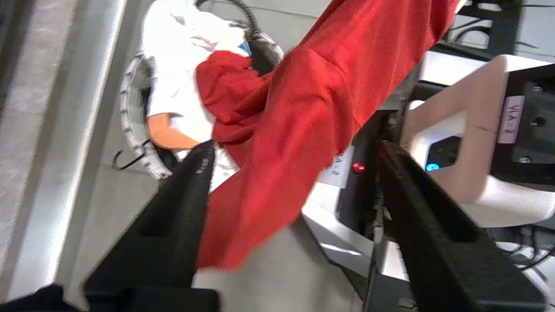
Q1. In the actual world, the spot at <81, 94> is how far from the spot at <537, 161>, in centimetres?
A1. around 94.9cm

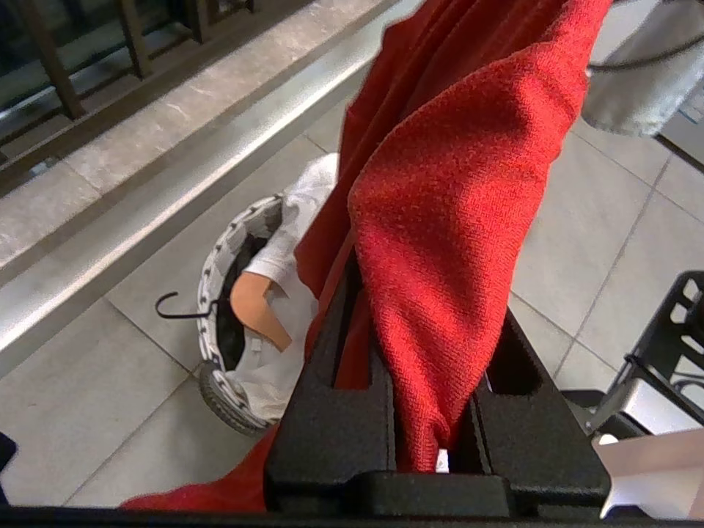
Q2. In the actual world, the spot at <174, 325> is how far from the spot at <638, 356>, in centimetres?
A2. around 81.6cm

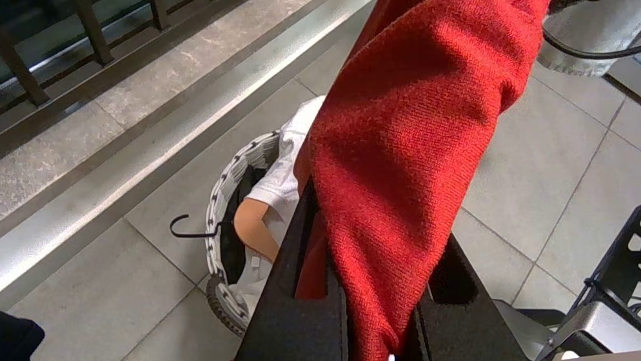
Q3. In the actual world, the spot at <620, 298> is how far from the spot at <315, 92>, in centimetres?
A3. around 92.4cm

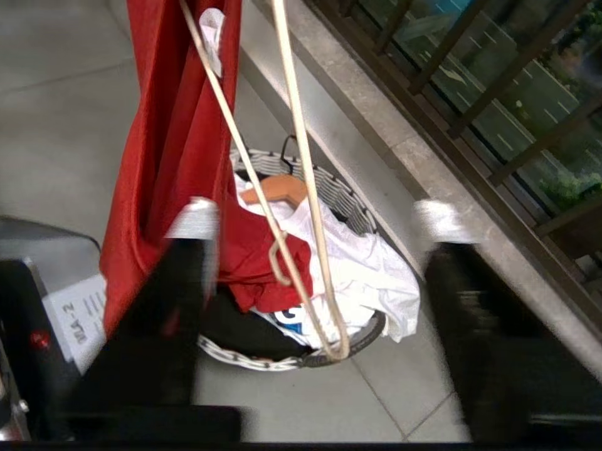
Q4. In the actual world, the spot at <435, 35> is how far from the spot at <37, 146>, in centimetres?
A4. around 93.0cm

